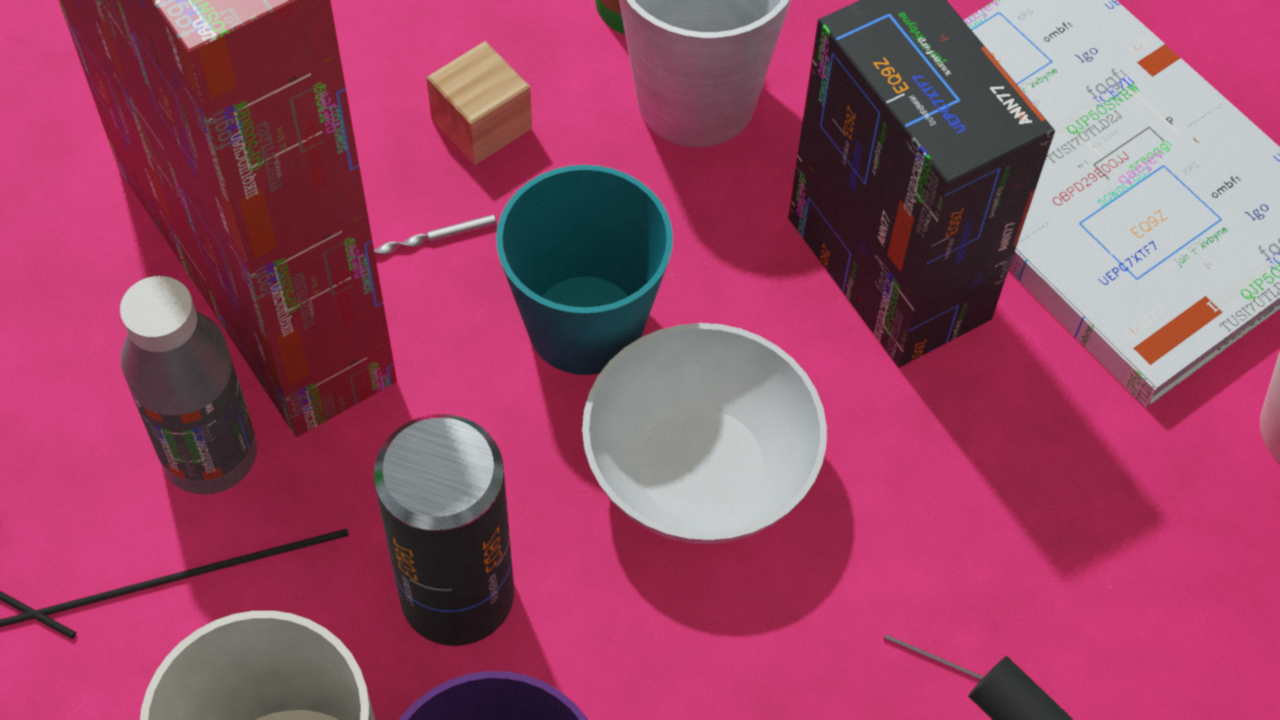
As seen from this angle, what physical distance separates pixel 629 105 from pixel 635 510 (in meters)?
0.250

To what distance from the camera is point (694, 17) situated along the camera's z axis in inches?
42.11

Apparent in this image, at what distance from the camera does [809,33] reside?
1.103 metres

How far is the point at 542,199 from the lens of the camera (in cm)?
96.4

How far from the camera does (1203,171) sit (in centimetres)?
103.8

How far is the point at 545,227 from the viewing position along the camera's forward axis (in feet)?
3.212

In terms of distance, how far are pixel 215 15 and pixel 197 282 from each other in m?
0.300

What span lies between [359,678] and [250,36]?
0.254 meters

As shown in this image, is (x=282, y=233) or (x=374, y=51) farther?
(x=374, y=51)

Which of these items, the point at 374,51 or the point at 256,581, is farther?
the point at 374,51

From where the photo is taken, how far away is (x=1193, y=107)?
1.058m

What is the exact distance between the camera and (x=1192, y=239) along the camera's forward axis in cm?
101.7

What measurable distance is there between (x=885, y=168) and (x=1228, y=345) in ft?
0.736

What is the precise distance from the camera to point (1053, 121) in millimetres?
1052

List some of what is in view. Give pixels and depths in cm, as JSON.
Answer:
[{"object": "cube", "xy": [480, 102], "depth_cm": 102.8}, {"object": "cup", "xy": [584, 262], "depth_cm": 100.9}]

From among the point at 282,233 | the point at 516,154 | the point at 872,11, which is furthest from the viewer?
the point at 516,154

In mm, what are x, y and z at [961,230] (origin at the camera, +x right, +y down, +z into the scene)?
(145, -58, 905)

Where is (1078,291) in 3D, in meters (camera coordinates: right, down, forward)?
(0.218, -0.034, 1.000)
